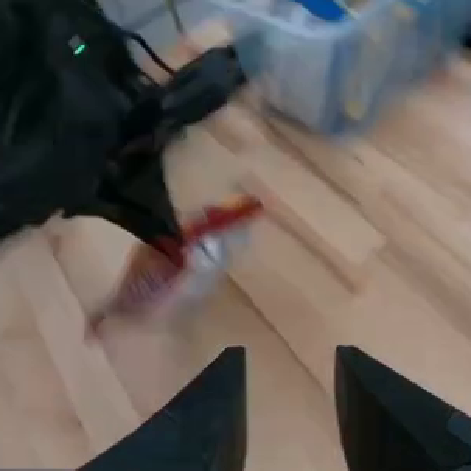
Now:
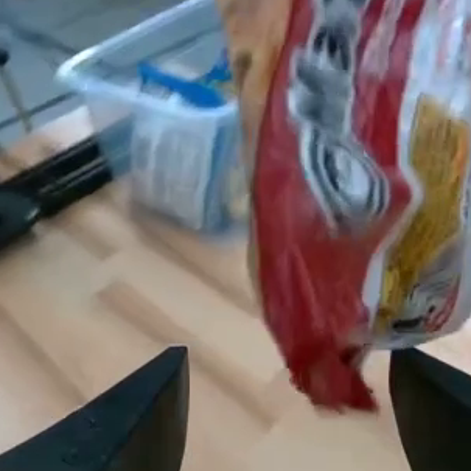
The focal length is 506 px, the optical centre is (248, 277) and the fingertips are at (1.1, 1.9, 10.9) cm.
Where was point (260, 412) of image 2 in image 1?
[349, 284]
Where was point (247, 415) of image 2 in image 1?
[339, 285]
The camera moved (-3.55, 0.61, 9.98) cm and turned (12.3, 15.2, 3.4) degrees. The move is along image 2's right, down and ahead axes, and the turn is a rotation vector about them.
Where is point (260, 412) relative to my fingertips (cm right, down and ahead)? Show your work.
Match in image 1: (349, 284)
Lens distortion: small
Without the rotation = (349, 284) rotated by (-12.3, -15.2, -3.4) degrees = (217, 392)
Shift in x = 217 - 260 = -43 px
Pixels from centre = 217 - 248 = -31 px
Depth = (focal length * move right - pixels from centre * move ahead) / shift = (506 * (-3.55) - (-31) * 9.98) / (-43) = (-1796.3 - (-309.38)) / (-43) = -1486.92 / (-43) = 34.6 cm
Right of the camera = (x - centre x) * depth / focal length = (260 - 248) * 34.6 / 506 = 0.8 cm
Down from the camera = (y - centre y) * depth / focal length = (412 - 277) * 34.6 / 506 = 9.2 cm
Offset = (right, down, depth) - fingertips = (0.8, 9.2, 34.6) - (1.1, 1.9, 10.9) = (-0.3, 7.3, 23.7) cm
Between the fingers? no
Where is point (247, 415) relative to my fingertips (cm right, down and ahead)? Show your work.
Match in image 1: (339, 285)
Lens distortion: small
Without the rotation = (339, 285) rotated by (-12.3, -15.2, -3.4) degrees = (207, 394)
Shift in x = 207 - 247 = -40 px
Pixels from centre = 207 - 248 = -41 px
Depth = (focal length * move right - pixels from centre * move ahead) / shift = (506 * (-3.55) - (-41) * 9.98) / (-40) = (-1796.3 - (-409.18)) / (-40) = -1387.12 / (-40) = 34.7 cm
Right of the camera = (x - centre x) * depth / focal length = (247 - 248) * 34.7 / 506 = -0.1 cm
Down from the camera = (y - centre y) * depth / focal length = (415 - 277) * 34.7 / 506 = 9.5 cm
Offset = (right, down, depth) - fingertips = (-0.1, 9.5, 34.7) - (1.1, 1.9, 10.9) = (-1.2, 7.6, 23.8) cm
Between the fingers? no
